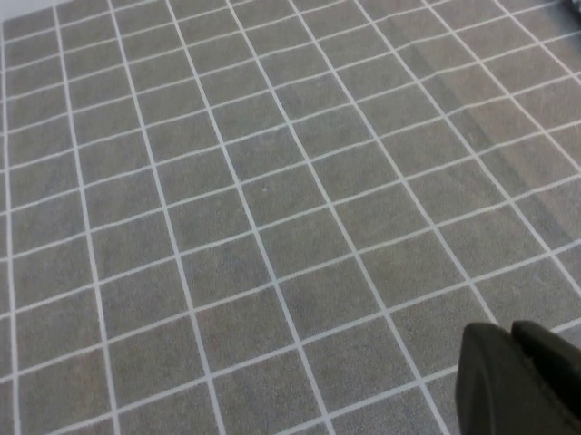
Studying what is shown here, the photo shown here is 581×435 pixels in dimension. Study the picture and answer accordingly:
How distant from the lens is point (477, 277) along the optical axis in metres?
0.307

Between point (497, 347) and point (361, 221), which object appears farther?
point (361, 221)

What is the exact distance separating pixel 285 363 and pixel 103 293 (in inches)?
4.68

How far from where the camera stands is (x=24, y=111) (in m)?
0.435

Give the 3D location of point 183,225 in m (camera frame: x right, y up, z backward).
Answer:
(-0.066, 0.000, -0.350)

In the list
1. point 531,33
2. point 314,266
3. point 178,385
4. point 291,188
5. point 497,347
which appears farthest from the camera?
point 531,33

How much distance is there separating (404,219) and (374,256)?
3.3 centimetres

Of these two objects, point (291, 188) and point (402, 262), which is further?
point (291, 188)

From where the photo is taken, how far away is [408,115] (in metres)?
0.391

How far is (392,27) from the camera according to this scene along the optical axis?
1.489 feet

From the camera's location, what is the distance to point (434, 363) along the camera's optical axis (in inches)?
11.02

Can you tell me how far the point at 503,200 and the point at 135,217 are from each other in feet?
0.761

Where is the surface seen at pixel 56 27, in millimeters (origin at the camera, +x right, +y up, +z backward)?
(-209, 180, -503)

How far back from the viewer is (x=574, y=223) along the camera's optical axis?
32.3cm

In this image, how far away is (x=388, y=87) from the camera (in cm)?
41.1

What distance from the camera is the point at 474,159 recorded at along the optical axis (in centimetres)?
36.0

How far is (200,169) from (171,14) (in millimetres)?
196

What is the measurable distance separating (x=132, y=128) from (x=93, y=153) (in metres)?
0.035

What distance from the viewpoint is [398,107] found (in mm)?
397

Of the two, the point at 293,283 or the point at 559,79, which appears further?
the point at 559,79

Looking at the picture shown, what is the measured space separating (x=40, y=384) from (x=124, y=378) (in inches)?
1.81

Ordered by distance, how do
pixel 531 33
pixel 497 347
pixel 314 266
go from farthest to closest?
pixel 531 33
pixel 314 266
pixel 497 347

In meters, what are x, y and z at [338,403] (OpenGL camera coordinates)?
(0.025, -0.089, -0.273)
